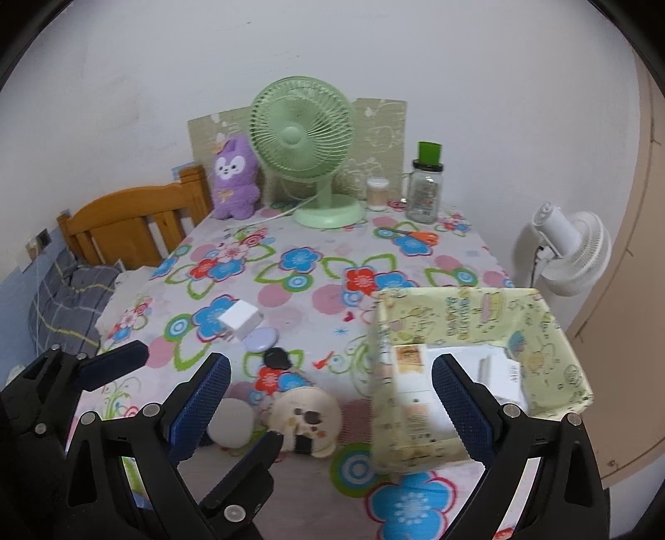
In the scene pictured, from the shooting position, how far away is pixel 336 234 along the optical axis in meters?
0.521

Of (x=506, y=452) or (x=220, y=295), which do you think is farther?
(x=220, y=295)

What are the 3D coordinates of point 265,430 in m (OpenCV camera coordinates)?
(-0.066, 0.149, 0.225)

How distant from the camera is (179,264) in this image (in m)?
0.469

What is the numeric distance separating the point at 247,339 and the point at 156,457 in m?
0.276

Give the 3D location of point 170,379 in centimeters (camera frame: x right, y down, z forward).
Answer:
(-20.4, 12.2, 26.4)

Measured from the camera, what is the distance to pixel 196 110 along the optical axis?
20.21 inches

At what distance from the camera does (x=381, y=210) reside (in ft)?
2.000

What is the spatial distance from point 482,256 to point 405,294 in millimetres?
326

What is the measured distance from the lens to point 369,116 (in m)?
0.530

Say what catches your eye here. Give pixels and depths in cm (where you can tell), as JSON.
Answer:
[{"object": "purple plush", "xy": [232, 179], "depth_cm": 55.6}, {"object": "green desk fan", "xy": [303, 137], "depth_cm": 38.7}, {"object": "green lid", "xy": [429, 153], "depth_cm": 45.9}, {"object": "yellow patterned fabric basket", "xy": [478, 308], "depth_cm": 23.9}, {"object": "white floor fan", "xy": [569, 253]}, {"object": "wooden chair", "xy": [125, 219], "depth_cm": 69.0}]

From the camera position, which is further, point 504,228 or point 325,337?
point 504,228

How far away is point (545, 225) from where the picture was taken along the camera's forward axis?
492 millimetres

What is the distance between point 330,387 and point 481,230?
27.48 inches

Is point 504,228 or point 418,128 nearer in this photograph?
point 418,128

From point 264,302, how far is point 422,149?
43.7cm

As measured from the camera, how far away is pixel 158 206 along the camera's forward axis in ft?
2.175

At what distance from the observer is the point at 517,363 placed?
0.734ft
